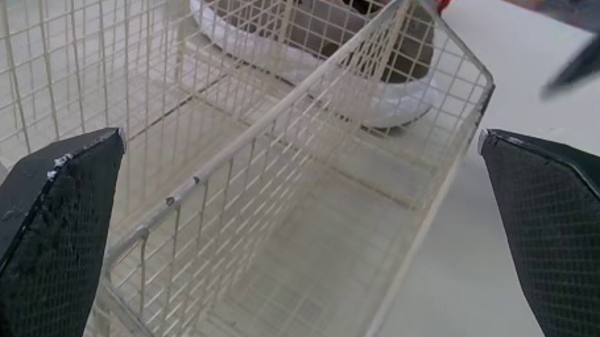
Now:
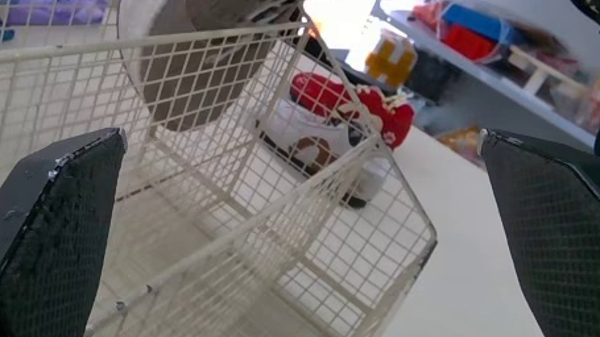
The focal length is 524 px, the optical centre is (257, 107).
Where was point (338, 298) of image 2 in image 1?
[401, 163]
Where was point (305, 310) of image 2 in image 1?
[370, 180]
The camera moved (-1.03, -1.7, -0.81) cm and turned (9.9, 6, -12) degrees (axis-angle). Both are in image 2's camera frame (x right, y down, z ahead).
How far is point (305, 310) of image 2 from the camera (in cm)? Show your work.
Match in image 1: (370, 180)
Lens distortion: small
Corrected for the turn = (370, 180) rotated by (-9.9, -6, 12) degrees = (290, 290)
Shift in y = 290 - 310 = -20 px
Pixels from centre = 290 - 107 = 183 px
Depth = (focal length · move down - pixels from centre · move ahead) / shift = (524 · (-1.7) - 183 · (-0.81)) / (-20) = (-890.8 - (-148.23)) / (-20) = -742.57 / (-20) = 37.1 cm
